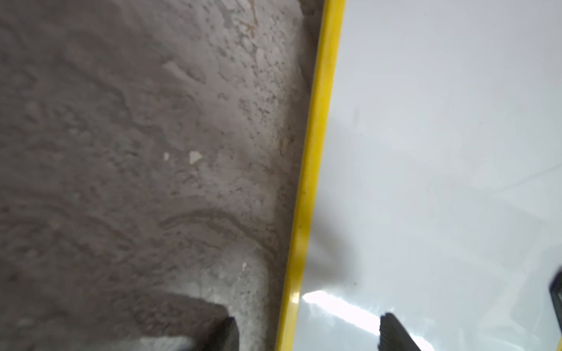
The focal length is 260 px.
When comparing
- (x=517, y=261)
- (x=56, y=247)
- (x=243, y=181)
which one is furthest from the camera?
(x=517, y=261)

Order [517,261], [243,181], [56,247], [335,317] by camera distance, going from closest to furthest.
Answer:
[56,247]
[243,181]
[335,317]
[517,261]

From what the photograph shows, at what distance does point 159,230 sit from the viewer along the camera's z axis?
0.077m

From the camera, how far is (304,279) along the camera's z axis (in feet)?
0.340

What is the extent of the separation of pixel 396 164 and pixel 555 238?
0.130m

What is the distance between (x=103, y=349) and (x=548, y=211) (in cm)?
20.7

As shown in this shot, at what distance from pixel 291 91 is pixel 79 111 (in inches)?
2.25

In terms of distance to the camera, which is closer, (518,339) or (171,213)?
(171,213)

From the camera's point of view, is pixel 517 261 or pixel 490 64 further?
pixel 517 261

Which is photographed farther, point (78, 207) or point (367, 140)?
point (367, 140)

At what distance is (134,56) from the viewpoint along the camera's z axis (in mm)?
68

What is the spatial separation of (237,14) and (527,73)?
0.414 ft

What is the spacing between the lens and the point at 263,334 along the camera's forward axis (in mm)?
109

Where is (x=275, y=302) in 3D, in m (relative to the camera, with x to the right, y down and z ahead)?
(-0.001, 0.049, 0.110)

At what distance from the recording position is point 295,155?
0.319 feet

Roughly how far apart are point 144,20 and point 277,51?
0.037 metres

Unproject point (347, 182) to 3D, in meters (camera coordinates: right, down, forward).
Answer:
(0.026, 0.002, 0.098)

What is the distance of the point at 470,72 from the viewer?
100 mm

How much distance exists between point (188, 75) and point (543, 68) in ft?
0.491

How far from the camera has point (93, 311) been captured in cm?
7.1

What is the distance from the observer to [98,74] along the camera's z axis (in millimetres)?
64

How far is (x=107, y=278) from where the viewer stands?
0.072 m

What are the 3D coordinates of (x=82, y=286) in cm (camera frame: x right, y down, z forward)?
(-4.7, 2.5, 6.9)
